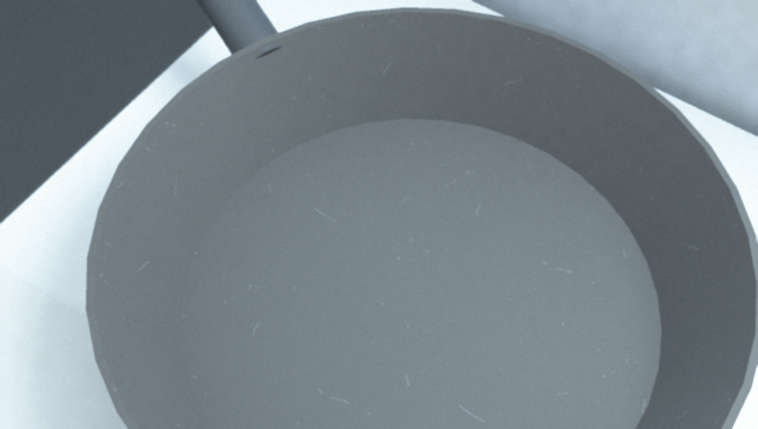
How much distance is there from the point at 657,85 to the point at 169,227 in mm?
233

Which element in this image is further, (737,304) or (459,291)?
(459,291)

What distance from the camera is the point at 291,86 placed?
45.2 centimetres

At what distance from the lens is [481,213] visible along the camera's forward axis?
0.443 meters

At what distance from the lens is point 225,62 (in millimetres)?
435

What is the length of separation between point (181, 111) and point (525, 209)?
145 millimetres

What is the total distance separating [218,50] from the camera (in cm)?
50.2

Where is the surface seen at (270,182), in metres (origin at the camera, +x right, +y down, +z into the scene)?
(-0.046, -0.013, 0.451)

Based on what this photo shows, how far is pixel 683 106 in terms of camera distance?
19.05 inches

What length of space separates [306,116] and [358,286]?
0.271 feet

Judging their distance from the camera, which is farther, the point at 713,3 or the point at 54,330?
the point at 713,3

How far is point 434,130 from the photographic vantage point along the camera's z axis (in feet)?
1.535

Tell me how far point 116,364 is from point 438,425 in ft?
0.381

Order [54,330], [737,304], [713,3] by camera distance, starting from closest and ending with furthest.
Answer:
1. [737,304]
2. [54,330]
3. [713,3]

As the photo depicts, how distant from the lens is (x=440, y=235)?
437 mm

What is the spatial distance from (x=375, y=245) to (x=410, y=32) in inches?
3.66

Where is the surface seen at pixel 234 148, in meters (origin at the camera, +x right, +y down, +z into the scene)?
(-0.060, -0.027, 0.445)

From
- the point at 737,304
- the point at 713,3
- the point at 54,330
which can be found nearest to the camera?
the point at 737,304

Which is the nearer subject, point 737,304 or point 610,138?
point 737,304

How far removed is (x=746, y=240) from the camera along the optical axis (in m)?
0.388

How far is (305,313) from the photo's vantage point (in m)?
0.416

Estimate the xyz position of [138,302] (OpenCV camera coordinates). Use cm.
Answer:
(-8.8, 3.2, 39.4)

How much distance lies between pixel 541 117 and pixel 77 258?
20.1cm
